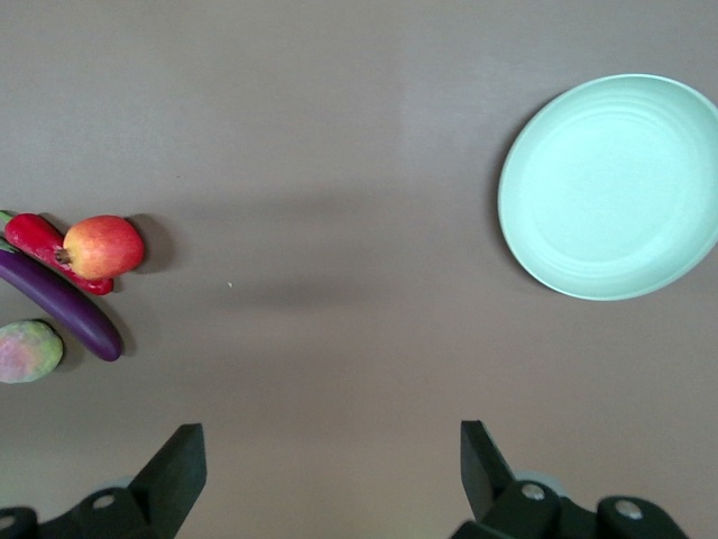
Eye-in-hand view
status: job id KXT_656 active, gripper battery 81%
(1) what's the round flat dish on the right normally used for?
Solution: It's a plate, normally used for serving or holding food.
(2) From the camera's point of view, how much farther is the spot at (229, 496) than the spot at (549, 320)? (Unit: cm) Round it.
Solution: The spot at (229, 496) sits 12 centimetres further back.
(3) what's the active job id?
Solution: The active job id is KXT_656.
(4) Along the viewing direction, how far away is the green plate near (611, 185)? (Unit: cm) Round it.
Solution: Maybe 45 centimetres.
(5) So how far away from us is the spot at (227, 152) in this picture? (Unit: cm) Round it.
Solution: Looks like 49 centimetres.
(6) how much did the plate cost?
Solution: Can't tell from the photo.
(7) What's the depth of the spot at (282, 244) in this frame? (Unit: cm) Round it.
Solution: The depth is 51 centimetres.
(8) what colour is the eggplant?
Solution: The eggplant is dark purple.
